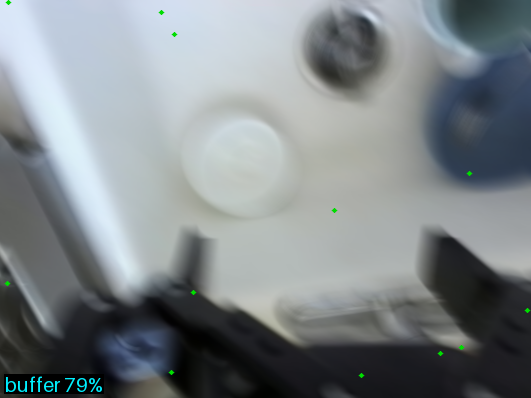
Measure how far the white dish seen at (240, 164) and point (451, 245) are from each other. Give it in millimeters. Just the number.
438

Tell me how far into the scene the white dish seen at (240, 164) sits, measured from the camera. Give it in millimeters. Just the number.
568

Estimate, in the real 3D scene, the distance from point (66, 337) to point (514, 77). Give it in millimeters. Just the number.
544

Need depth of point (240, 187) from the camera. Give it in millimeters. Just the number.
578

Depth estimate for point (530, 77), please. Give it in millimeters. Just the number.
509

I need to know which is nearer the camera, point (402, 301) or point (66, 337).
point (66, 337)

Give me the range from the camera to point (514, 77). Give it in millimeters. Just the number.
487

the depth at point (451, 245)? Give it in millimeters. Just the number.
148

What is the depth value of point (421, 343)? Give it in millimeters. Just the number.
98

